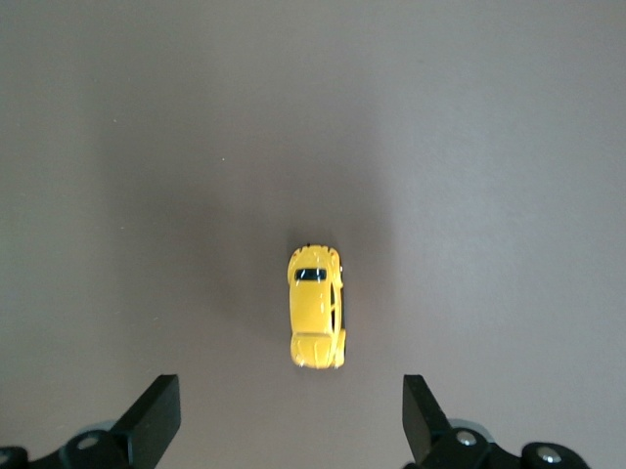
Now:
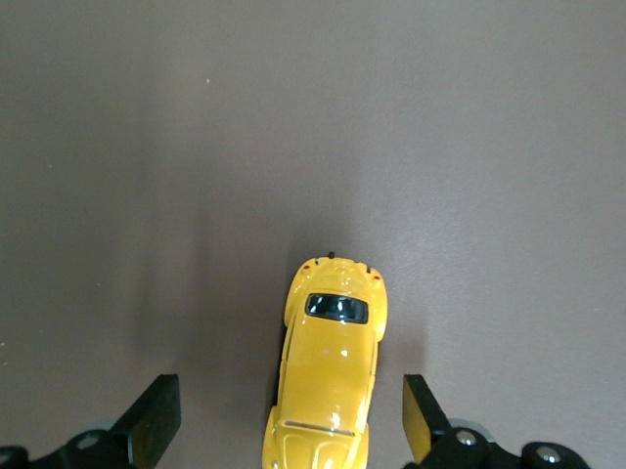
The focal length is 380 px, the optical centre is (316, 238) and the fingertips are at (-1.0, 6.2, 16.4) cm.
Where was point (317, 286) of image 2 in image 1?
[300, 264]
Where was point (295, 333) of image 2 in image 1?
[293, 291]
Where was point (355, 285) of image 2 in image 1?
[321, 260]
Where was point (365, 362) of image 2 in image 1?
[328, 298]
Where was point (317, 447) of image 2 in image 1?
[315, 346]
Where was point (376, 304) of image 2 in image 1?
[332, 268]
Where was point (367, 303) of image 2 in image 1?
[327, 268]
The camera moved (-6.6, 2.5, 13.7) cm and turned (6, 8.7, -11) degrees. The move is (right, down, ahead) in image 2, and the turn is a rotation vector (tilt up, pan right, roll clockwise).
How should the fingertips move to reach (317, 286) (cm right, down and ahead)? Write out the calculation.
In image 1: (300, 264)
Lens distortion: small
Corrected for the turn = (300, 264) rotated by (-6, -8.7, 11) degrees = (232, 296)
Shift in x = 232 - 317 = -85 px
Pixels from centre = 232 - 316 = -84 px
Depth = (focal length · move right - pixels from centre · move ahead) / shift = (380 · (-6.6) - (-84) · 13.7) / (-85) = (-2508 - (-1150.8)) / (-85) = -1357.2 / (-85) = 16.0 cm
Right of the camera = (x - centre x) · depth / focal length = (317 - 316) · 16.0 / 380 = 0.0 cm
Down from the camera = (y - centre y) · depth / focal length = (286 - 238) · 16.0 / 380 = 2.0 cm
Offset = (right, down, depth) - fingertips = (0.0, 2.0, 16.0) - (-1.0, 6.2, 16.4) = (1.0, -4.2, -0.4) cm
If I closed now, would that point be between the fingertips? no
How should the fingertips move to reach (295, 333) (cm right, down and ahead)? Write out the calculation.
In image 1: (293, 291)
Lens distortion: small
Corrected for the turn = (293, 291) rotated by (-6, -8.7, 11) degrees = (219, 323)
Shift in x = 219 - 295 = -76 px
Pixels from centre = 219 - 316 = -97 px
Depth = (focal length · move right - pixels from centre · move ahead) / shift = (380 · (-6.6) - (-97) · 13.7) / (-76) = (-2508 - (-1328.9)) / (-76) = -1179.1 / (-76) = 15.5 cm
Right of the camera = (x - centre x) · depth / focal length = (295 - 316) · 15.5 / 380 = -0.9 cm
Down from the camera = (y - centre y) · depth / focal length = (333 - 238) · 15.5 / 380 = 3.9 cm
Offset = (right, down, depth) - fingertips = (-0.9, 3.9, 15.5) - (-1.0, 6.2, 16.4) = (0.1, -2.3, -0.9) cm
If I closed now, would that point be between the fingertips? no
